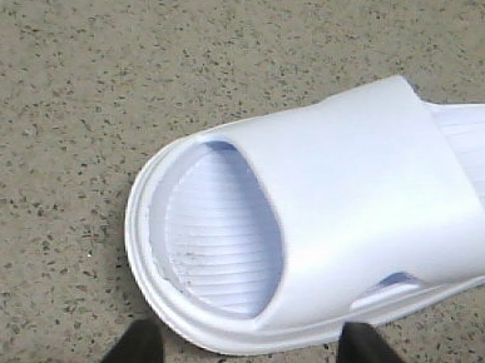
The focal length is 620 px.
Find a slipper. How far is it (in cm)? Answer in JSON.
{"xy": [372, 202], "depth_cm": 21.9}
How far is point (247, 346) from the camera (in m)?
0.21
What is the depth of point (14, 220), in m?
0.23
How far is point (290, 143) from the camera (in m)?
0.23
